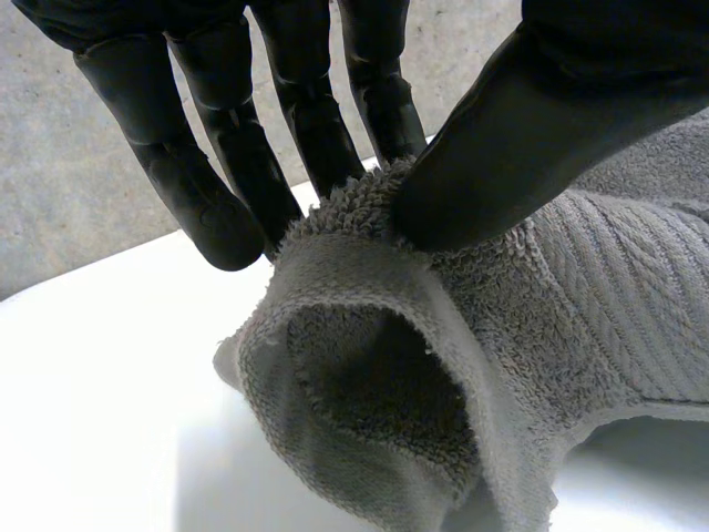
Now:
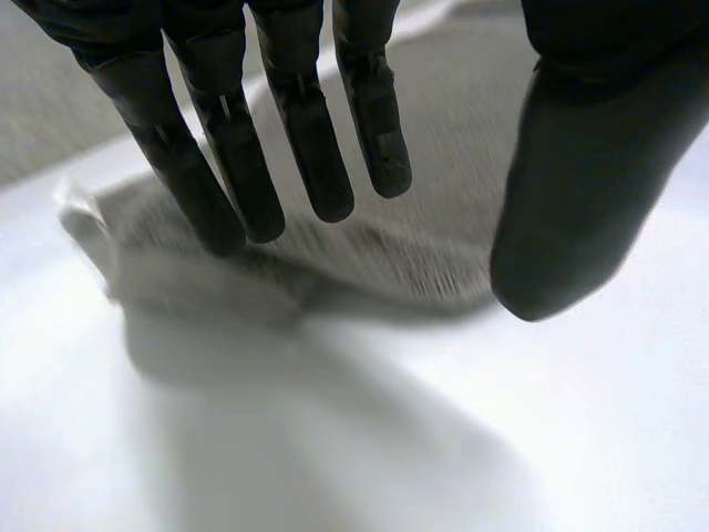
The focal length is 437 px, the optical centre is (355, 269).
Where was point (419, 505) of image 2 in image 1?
out of view
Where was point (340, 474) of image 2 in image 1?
out of view
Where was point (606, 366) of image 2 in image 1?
out of view
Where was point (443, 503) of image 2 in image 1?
out of view
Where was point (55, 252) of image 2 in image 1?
[190, 318]
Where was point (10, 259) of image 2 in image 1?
[148, 318]
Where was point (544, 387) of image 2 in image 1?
out of view
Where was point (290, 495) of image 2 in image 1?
out of view
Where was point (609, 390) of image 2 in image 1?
out of view
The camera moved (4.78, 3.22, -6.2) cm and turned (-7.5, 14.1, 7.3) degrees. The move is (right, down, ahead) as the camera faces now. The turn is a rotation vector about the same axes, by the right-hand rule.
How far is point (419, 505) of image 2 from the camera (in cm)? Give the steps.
Same point in image 1: out of view, so can't triangulate
Estimated depth ≈ 15.9 cm
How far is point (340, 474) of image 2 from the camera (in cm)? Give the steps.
Same point in image 1: out of view, so can't triangulate
Estimated depth ≈ 17.2 cm
